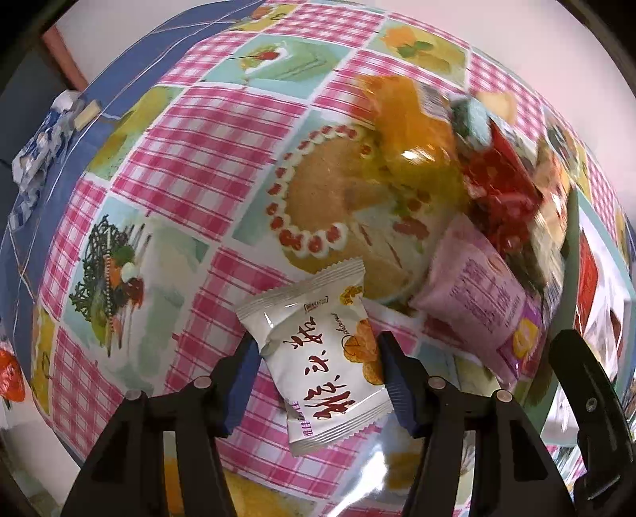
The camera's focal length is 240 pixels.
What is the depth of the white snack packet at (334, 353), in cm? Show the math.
True size ≈ 4.8 cm
Endpoints: (272, 378), (374, 338)
Size in pixels = sqrt((374 - 272)^2 + (378 - 338)^2) = 110 px
Distance = focal length * true size / size in pixels = 240 * 4.8 / 110 = 10.5 cm
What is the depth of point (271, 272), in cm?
12.7
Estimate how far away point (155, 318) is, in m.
0.12
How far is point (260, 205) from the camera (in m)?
0.13
